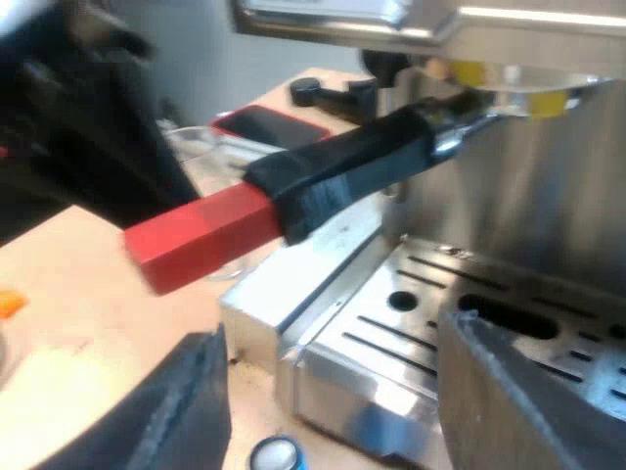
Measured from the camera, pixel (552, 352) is 0.311 m away.
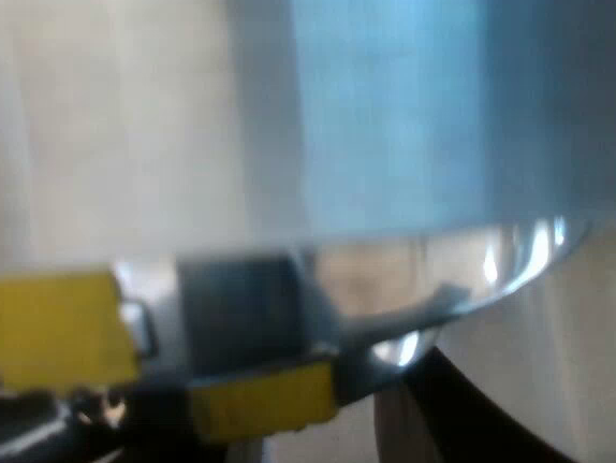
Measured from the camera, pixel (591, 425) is 0.388 m away.
